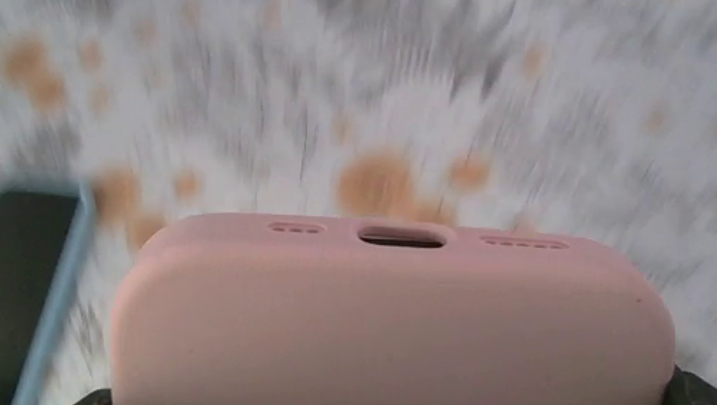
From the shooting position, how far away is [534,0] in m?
0.386

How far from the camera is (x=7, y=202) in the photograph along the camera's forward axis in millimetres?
406

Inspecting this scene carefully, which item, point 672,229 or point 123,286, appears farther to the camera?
point 672,229

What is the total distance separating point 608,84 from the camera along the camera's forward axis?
1.166ft

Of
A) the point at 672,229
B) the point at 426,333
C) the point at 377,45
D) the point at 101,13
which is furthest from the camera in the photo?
the point at 101,13

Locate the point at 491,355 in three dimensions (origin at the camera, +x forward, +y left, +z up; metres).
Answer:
(0.077, -0.017, -0.019)

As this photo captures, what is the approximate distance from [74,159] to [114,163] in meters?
0.031

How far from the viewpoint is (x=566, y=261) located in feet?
0.259

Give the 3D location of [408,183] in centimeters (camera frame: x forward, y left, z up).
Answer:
(36.1, -3.0, 1.1)

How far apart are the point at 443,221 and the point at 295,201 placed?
90 millimetres

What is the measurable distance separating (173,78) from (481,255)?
0.385 m

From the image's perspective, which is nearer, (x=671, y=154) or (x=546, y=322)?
(x=546, y=322)

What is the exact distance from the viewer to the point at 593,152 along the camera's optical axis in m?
0.344

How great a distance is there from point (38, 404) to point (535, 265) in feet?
1.215

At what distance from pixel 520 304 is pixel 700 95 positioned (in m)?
0.325

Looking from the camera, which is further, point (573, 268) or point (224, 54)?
point (224, 54)

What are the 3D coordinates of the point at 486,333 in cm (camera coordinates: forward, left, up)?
(7.7, -1.6, -1.6)

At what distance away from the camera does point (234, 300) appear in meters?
0.076

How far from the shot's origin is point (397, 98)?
0.382 meters

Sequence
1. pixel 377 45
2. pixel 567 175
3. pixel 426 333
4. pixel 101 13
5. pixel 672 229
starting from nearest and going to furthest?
pixel 426 333
pixel 672 229
pixel 567 175
pixel 377 45
pixel 101 13

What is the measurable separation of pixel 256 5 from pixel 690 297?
0.327 m

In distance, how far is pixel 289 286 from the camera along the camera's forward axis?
0.248ft

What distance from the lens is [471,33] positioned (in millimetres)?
386
